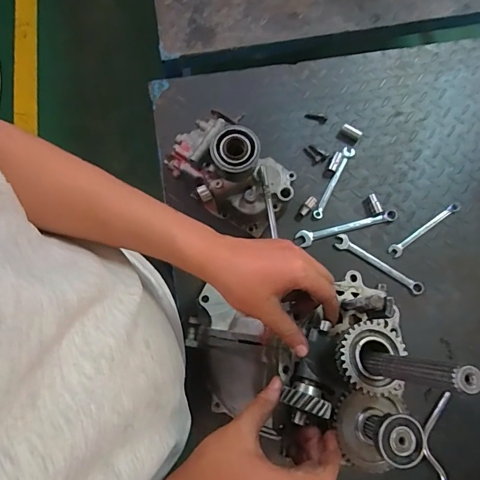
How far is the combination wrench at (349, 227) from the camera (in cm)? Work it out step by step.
Opposite edges: (295, 242), (396, 211)
Actual size parallel to the image plane ≈ 20.1 cm
Size in the image = sqrt((396 - 295)^2 + (242 - 211)^2) = 106 px
Focal length ≈ 400 px
Distance from the camera = focal length * actual size / size in the image = 400 * 20.1 / 106 = 75.8 cm
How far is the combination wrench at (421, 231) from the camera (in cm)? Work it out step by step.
Opposite edges: (391, 254), (457, 203)
Actual size parallel to the image plane ≈ 16.0 cm
Size in the image = sqrt((457 - 391)^2 + (254 - 203)^2) = 83 px
Distance from the camera = focal length * actual size / size in the image = 400 * 16.0 / 83 = 77.1 cm
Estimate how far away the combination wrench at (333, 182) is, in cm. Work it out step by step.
Opposite edges: (350, 147), (314, 218)
Actual size parallel to the image plane ≈ 15.5 cm
Size in the image = sqrt((350 - 314)^2 + (218 - 147)^2) = 80 px
Distance from the camera = focal length * actual size / size in the image = 400 * 15.5 / 80 = 77.5 cm
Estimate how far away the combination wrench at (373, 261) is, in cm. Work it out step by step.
Opposite edges: (336, 238), (424, 290)
Actual size parallel to the image plane ≈ 19.0 cm
Size in the image = sqrt((424 - 336)^2 + (290 - 238)^2) = 102 px
Distance from the camera = focal length * actual size / size in the image = 400 * 19.0 / 102 = 74.5 cm
